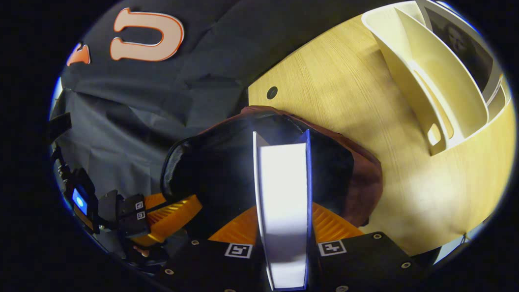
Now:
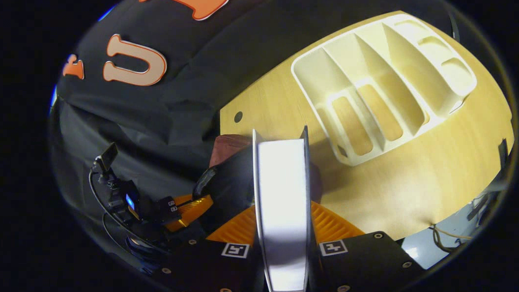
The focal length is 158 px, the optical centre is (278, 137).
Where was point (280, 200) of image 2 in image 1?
moved
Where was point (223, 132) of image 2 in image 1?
[251, 106]
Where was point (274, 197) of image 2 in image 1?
moved
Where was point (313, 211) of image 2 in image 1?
on the gripper
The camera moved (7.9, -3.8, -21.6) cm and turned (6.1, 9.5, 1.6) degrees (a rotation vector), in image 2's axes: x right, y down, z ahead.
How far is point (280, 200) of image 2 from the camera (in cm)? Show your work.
Same point in image 1: it moved, so can't triangulate
Estimated depth ≈ 10.4 cm
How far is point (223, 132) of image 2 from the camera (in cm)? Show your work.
Same point in image 1: (251, 106)
Lens distortion: small
Without the rotation = (251, 106) rotated by (-6.1, -9.5, -1.6) degrees = (223, 123)
Parallax in y = 123 − 132 = -9 px, too small to triangulate
Estimated depth ≈ 69.7 cm
